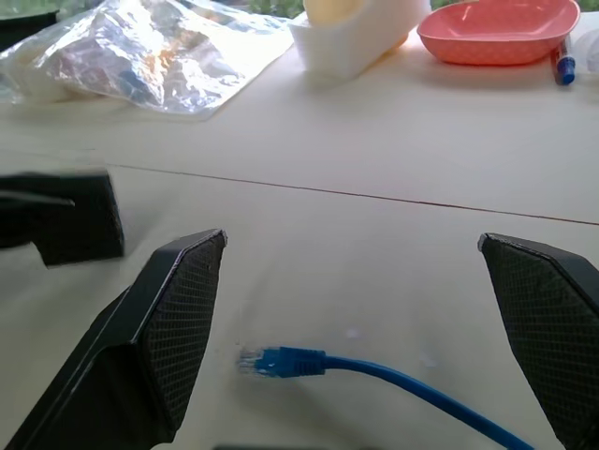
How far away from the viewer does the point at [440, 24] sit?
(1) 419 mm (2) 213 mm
1
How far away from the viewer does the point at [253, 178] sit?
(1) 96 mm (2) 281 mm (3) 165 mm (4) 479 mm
2
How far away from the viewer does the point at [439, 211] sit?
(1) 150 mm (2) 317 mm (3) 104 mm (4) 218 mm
4
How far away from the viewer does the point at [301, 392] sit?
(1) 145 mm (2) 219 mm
1
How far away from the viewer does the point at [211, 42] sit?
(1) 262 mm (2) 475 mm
2
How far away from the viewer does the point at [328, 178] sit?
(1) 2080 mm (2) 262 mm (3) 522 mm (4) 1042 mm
2
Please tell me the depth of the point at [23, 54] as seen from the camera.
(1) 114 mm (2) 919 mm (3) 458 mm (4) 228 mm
3
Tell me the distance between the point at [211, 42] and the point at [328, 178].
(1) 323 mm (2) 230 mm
1
